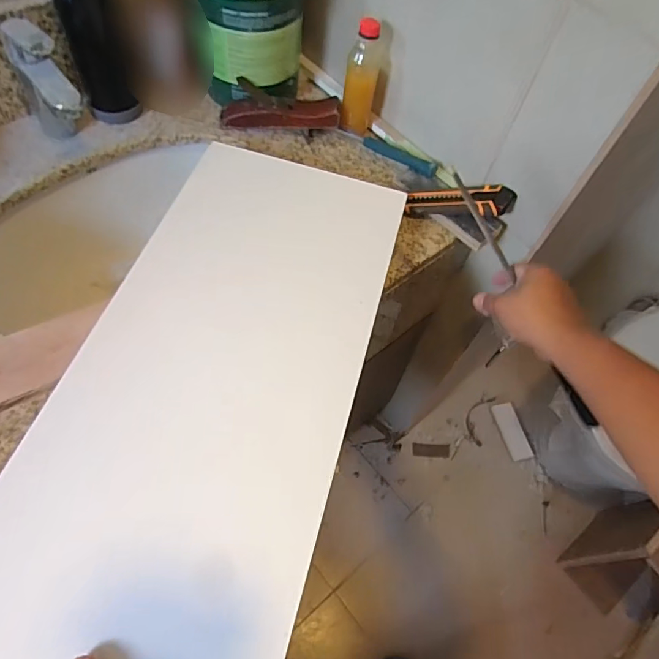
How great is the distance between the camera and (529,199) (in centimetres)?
69.3

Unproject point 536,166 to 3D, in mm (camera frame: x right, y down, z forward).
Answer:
(287, -225, 659)

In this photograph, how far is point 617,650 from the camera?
124.4cm

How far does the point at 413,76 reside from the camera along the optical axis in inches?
29.27

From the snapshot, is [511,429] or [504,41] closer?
[504,41]

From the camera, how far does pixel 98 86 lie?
0.74m

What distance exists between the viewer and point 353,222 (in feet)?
2.27

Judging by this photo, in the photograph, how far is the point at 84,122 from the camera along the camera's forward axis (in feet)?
2.49

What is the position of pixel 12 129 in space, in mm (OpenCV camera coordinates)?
(-493, -311, 753)

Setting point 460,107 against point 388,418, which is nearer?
point 460,107

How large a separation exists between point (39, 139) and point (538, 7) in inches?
28.43

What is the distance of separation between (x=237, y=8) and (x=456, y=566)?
134.0 centimetres

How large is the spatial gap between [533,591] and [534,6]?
1343mm

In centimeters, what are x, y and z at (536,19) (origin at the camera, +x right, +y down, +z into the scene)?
(24.6, -36.8, 56.5)

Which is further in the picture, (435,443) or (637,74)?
(435,443)

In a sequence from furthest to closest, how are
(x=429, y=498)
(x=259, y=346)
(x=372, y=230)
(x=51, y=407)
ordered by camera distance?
1. (x=429, y=498)
2. (x=372, y=230)
3. (x=259, y=346)
4. (x=51, y=407)

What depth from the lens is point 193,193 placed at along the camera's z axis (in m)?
0.68

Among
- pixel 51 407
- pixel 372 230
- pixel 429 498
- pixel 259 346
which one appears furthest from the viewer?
pixel 429 498

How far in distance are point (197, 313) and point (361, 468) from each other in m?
1.00

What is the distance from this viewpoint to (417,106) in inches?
30.11

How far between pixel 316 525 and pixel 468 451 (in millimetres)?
1140

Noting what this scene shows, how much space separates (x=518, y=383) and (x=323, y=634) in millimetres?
931

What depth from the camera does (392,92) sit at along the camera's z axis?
2.577 ft
